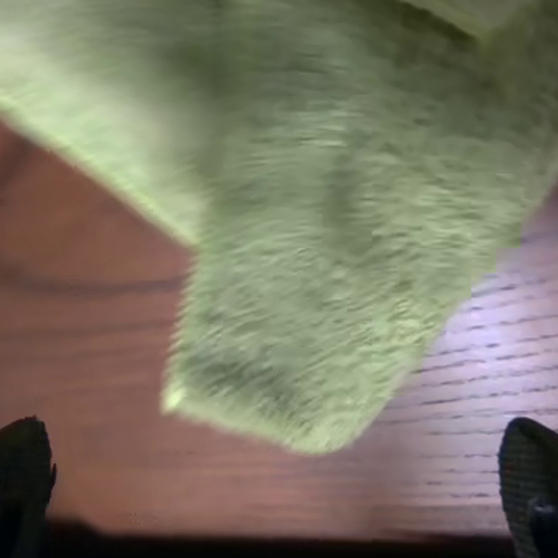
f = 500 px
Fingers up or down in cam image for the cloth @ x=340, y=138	Up.
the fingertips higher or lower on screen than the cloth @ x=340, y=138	Lower.
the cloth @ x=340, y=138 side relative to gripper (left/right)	Right.
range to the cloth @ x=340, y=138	12 cm.
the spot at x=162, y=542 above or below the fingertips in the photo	Below.
